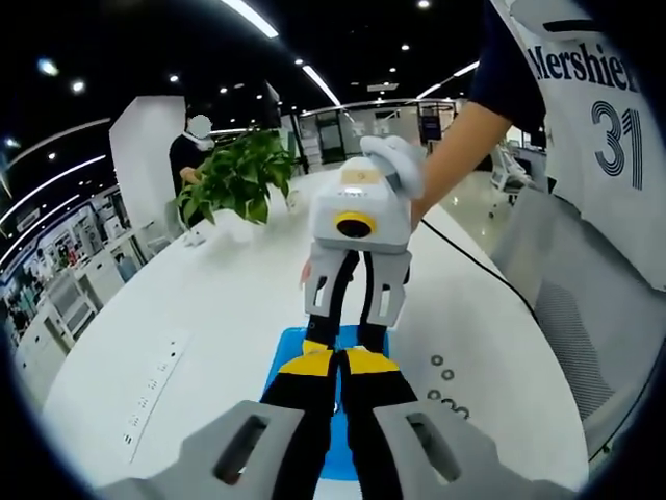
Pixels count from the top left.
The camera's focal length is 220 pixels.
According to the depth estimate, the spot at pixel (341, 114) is 520.8 cm from the camera.
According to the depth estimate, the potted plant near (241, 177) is 50.0 cm from the camera.
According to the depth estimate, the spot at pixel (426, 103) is 471.6 cm from the camera.
